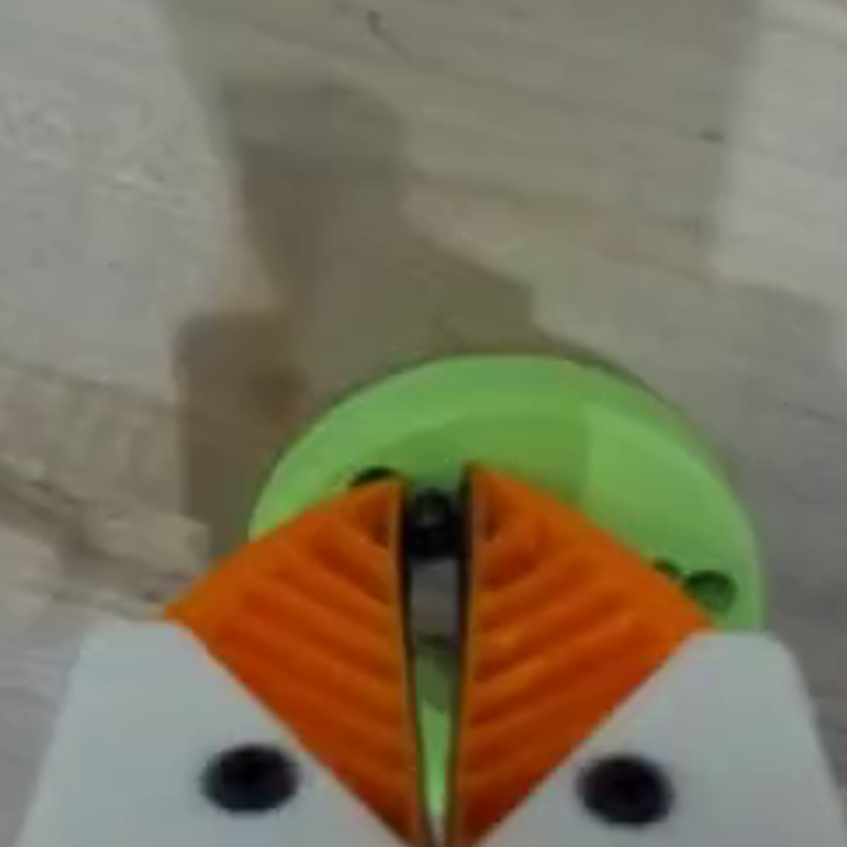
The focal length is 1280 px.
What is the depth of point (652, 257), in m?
0.20
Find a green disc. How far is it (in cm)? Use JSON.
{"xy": [540, 418], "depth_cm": 19.9}
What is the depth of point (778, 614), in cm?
23.8
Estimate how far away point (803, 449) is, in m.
0.22
